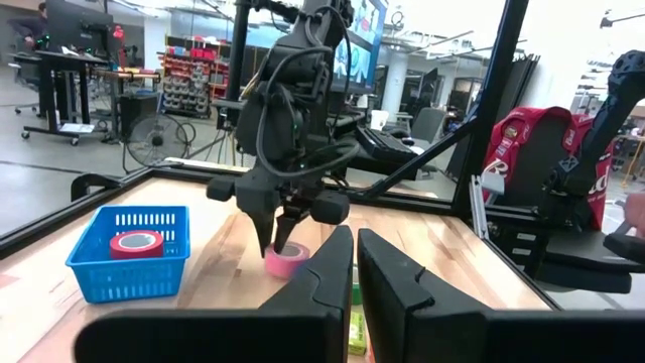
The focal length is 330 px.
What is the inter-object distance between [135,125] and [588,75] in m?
5.49

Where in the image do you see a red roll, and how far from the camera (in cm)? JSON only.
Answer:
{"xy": [136, 242], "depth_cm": 44.0}

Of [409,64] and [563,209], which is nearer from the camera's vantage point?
[563,209]

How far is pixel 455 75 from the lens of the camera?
177.77 inches

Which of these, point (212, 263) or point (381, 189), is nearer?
point (212, 263)

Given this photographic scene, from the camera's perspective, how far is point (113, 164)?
3.19m

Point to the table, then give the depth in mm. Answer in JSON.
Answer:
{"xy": [217, 272], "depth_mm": 472}

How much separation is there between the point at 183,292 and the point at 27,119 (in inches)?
214.42

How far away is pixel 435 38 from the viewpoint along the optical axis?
4398 mm

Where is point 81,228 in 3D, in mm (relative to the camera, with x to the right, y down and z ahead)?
(-400, 69, 528)

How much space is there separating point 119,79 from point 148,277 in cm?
444.3

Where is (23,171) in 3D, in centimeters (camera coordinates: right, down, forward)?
(-253.4, -12.2, 271.0)

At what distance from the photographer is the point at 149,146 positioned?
382.5 cm

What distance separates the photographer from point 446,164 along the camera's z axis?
1.05 metres

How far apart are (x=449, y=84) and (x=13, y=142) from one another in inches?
206.08

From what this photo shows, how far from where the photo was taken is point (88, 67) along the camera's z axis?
3786 mm

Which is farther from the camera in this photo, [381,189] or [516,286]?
[381,189]

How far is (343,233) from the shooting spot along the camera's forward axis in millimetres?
101

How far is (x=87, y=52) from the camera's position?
3.84 meters
